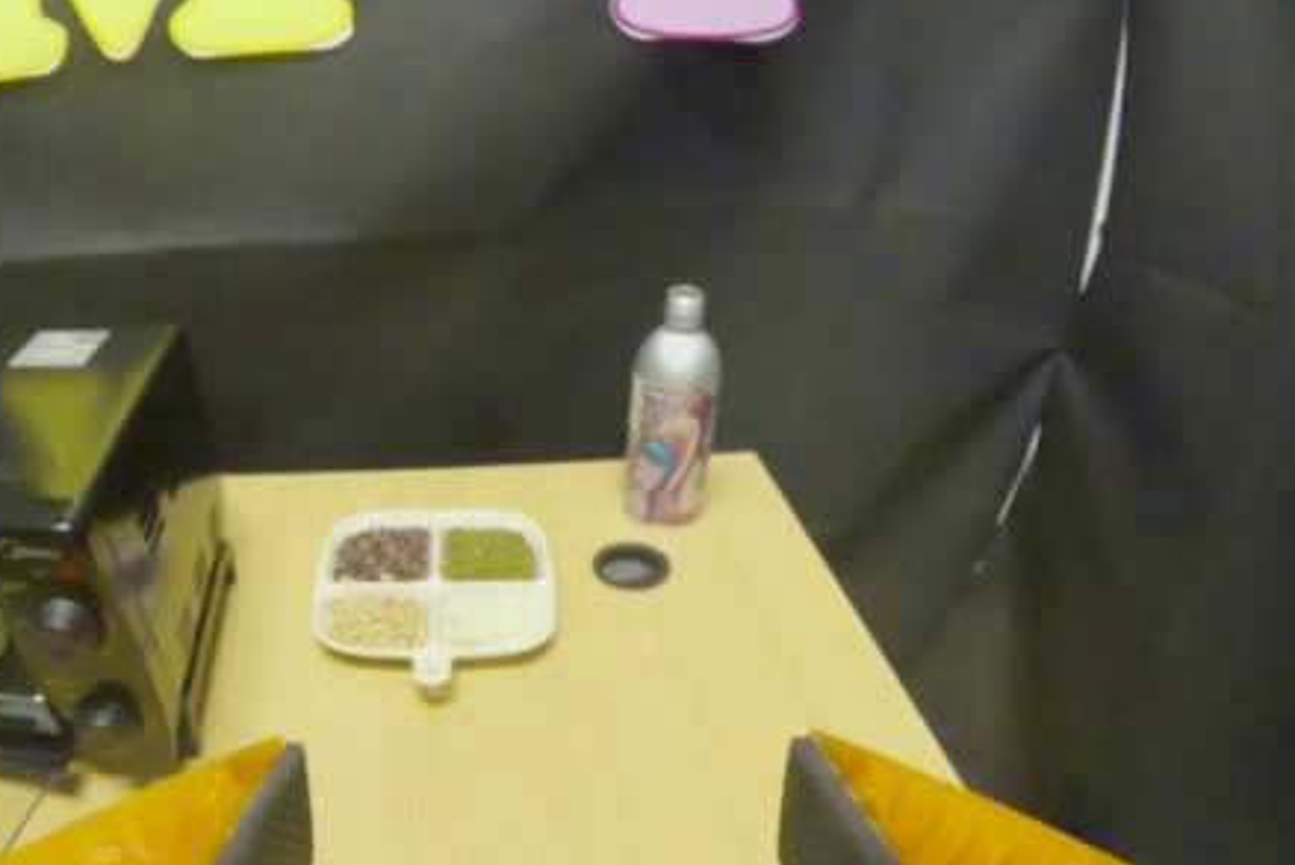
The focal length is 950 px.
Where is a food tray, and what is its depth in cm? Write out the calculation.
Position in the image: (488, 618)
Edge pixels: (314, 600), (556, 600)
Size in pixels = 556 - 314 = 242 px
Actual size: about 15.8 cm
Distance = focal length * actual size / size in pixels = 950 * 15.8 / 242 = 62.0 cm
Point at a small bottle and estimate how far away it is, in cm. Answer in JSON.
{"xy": [674, 382], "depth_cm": 65.4}
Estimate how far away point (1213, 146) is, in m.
0.65
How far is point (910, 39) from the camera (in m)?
0.74
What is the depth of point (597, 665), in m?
0.56
